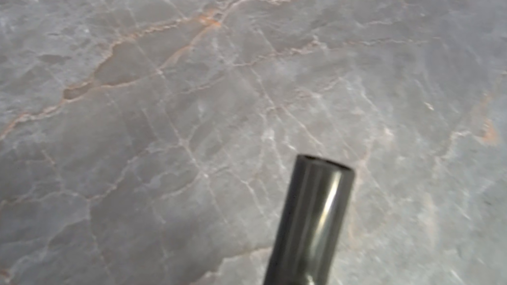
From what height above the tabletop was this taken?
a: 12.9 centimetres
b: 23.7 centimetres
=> a
